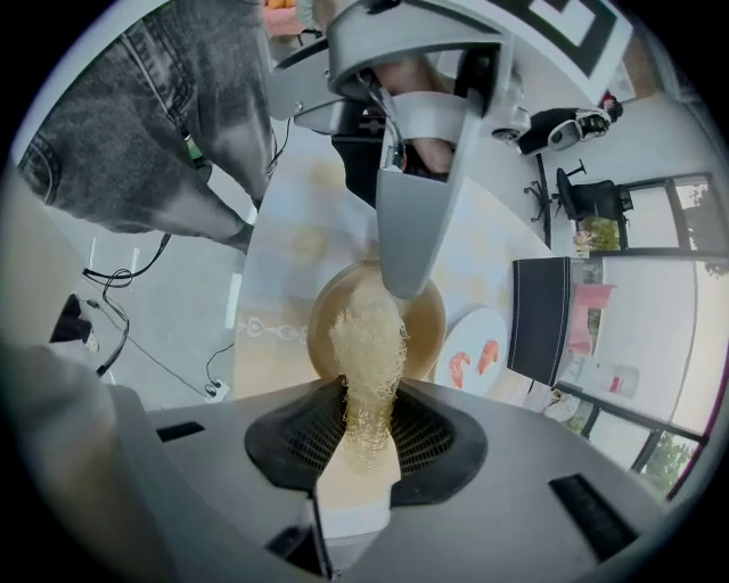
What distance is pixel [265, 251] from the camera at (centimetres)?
14.6 centimetres

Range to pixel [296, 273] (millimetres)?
156 millimetres

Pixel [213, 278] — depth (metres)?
0.724 metres

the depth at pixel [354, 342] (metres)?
0.092 metres

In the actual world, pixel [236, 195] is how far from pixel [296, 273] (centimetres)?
96.6 centimetres

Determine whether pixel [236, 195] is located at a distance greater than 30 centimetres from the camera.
Yep

